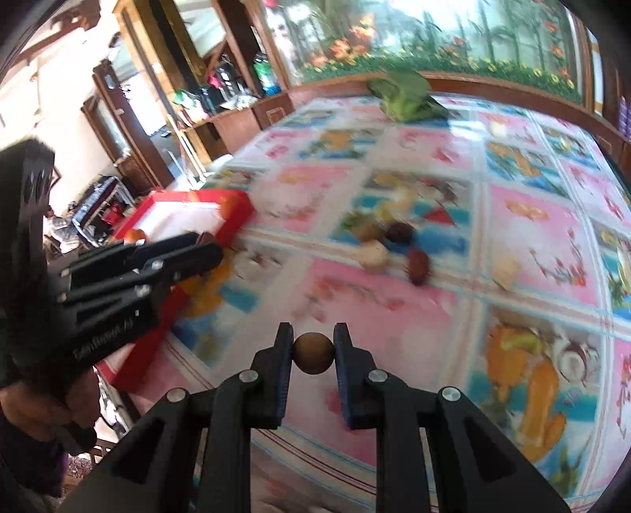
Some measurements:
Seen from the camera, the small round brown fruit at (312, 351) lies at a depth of 11 cm.
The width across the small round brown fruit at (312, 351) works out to 2 cm.
